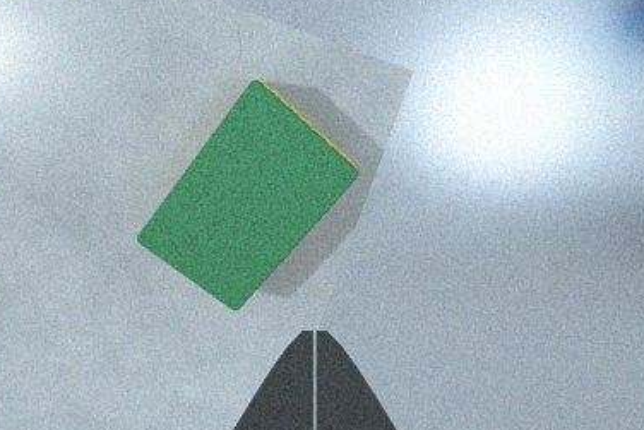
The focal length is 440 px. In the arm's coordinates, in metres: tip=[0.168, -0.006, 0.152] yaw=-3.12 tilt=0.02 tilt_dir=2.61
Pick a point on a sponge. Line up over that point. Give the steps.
Sponge: pixel (249, 197)
Going straight down, the gripper lands at: (311, 216)
Error right in the picture ≈ -0.034 m
Error up in the picture ≈ 0.020 m
Picture right, in the arm's axes = (cos(yaw), sin(yaw)) = (cos(-3.12), sin(-3.12)) = (-1.000, -0.022)
Picture up, in the arm's axes = (-sin(yaw), cos(yaw)) = (0.022, -1.000)
Move = error right × picture right + error up × picture up = -0.034 × (-1.000, -0.022) + 0.020 × (0.022, -1.000) = (0.034, -0.019) m
Target = tip + move = (0.168, -0.006) + (0.034, -0.019) = (0.202, -0.025) m
Length of the move = √(0.034² + (-0.019)²) = 0.039 m
Already lined up (within 0.02 m)? 0.039 ≥ 0.02, so no
